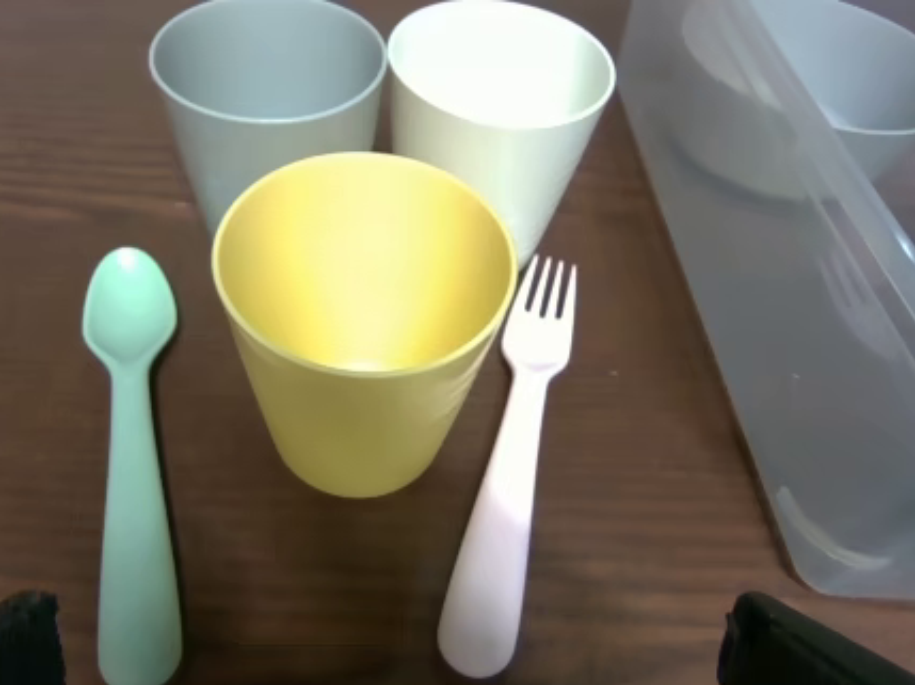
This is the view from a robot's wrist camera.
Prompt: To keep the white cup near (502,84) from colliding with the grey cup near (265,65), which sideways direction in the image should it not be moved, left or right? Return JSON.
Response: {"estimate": "left"}

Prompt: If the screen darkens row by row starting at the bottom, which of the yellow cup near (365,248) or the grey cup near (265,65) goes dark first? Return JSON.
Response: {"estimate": "the yellow cup"}

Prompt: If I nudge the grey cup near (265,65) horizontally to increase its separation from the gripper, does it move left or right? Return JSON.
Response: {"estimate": "left"}

